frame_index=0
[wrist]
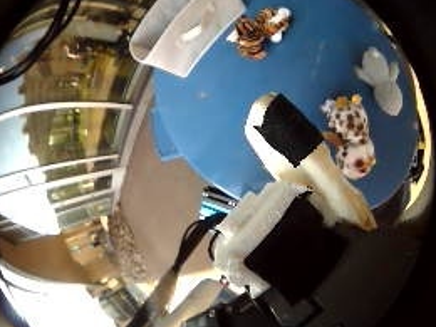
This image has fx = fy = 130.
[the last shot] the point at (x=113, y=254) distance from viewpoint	13.3 ft.
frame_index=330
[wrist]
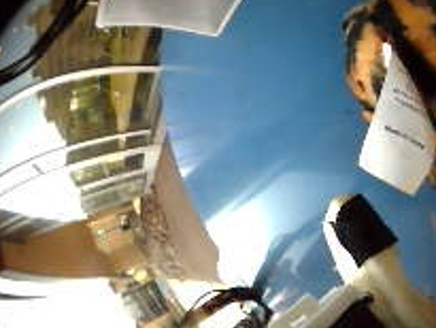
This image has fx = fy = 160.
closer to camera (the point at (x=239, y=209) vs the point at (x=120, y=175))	The point at (x=239, y=209).
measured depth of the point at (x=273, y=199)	0.6 ft.
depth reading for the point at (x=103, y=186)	10.2 ft.
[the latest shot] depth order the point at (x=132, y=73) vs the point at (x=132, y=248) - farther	The point at (x=132, y=248).
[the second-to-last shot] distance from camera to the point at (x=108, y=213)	10.4 ft.
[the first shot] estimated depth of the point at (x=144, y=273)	10.5 ft.
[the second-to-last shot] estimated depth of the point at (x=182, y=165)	5.0 ft.
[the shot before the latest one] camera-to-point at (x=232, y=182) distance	1.2 ft.
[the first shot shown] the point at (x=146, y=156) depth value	6.1 ft.
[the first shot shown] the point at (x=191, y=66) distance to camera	1.1 ft.
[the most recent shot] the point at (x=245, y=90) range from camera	0.6 ft.
